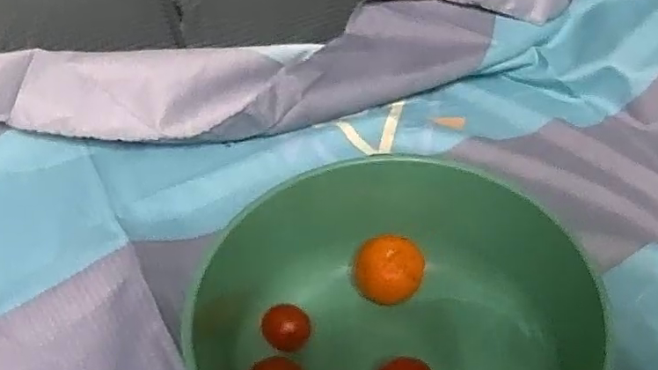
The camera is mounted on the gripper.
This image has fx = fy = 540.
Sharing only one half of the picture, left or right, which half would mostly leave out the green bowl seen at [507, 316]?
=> Left
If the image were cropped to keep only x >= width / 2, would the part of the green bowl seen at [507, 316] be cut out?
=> No
